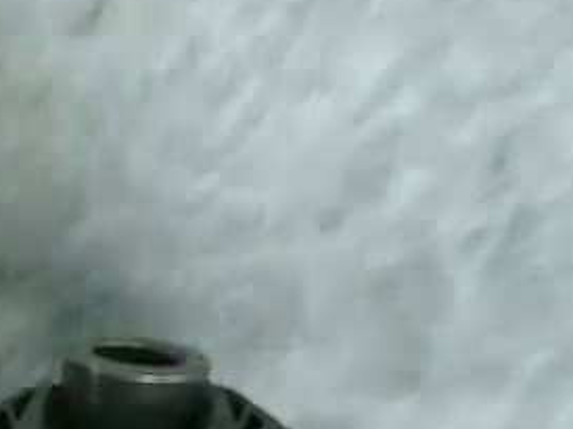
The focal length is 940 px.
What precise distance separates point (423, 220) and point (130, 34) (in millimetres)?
68

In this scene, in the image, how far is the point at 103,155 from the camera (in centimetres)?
18.3

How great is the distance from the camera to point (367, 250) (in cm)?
17.5

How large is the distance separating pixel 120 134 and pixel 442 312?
70mm

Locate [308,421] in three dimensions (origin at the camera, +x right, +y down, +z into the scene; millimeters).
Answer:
(4, 38, 172)

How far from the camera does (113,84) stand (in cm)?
18.5

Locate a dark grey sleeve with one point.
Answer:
(128, 373)

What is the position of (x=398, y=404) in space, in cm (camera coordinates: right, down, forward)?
(2.0, 3.4, 17.0)

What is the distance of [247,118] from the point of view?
181 mm

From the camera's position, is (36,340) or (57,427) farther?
(36,340)

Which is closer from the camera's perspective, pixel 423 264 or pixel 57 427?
pixel 57 427

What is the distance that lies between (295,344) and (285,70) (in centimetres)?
5.2

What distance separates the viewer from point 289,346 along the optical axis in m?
0.174

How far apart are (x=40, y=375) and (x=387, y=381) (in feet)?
0.216

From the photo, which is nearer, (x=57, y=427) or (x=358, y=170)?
(x=57, y=427)

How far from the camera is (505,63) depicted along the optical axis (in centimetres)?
17.7

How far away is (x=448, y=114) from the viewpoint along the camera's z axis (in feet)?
0.579

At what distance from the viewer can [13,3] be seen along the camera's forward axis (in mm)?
191
